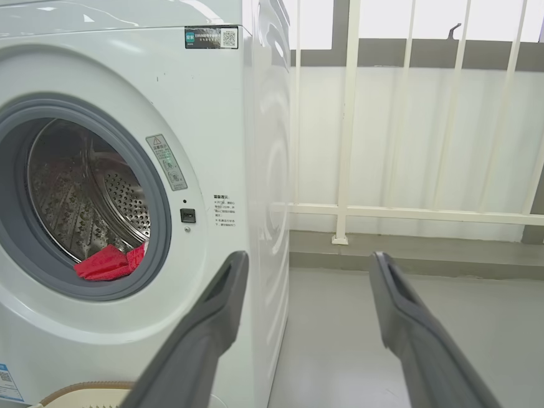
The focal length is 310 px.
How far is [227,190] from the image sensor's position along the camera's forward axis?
417 mm

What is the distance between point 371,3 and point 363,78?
10.24 inches

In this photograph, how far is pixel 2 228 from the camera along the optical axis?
1.724 feet

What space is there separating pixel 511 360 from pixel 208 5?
3.285 feet

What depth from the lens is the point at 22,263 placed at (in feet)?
1.765

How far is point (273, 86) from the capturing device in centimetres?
53.4

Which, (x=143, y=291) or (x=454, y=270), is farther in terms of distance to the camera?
(x=454, y=270)

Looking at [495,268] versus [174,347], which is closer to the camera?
[174,347]

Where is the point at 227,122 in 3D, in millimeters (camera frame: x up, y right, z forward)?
(103, -57, 392)

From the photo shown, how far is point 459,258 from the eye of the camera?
112.7 cm

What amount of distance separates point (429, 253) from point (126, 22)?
120.4cm

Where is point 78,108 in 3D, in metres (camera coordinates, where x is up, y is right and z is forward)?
(0.131, -0.266, 0.436)

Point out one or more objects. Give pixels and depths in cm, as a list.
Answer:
- white railing (447,143): 113.8 cm

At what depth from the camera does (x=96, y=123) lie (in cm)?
43.7

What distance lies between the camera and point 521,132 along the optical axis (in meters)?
1.079

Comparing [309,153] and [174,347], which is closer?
[174,347]

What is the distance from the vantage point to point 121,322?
540 mm

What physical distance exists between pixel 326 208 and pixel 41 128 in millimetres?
938
